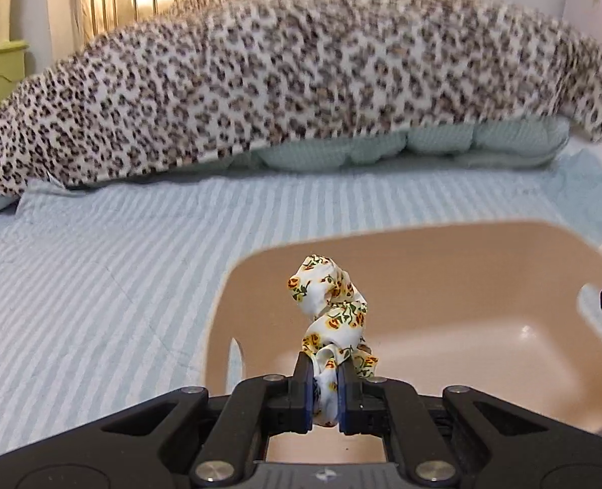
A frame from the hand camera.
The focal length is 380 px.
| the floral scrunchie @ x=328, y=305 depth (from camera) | 15 cm. |
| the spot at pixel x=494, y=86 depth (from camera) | 59 cm. |
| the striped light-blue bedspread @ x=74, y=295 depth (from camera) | 42 cm. |
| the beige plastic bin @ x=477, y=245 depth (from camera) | 30 cm. |
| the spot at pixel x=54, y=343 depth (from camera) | 34 cm. |
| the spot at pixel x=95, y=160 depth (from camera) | 69 cm. |
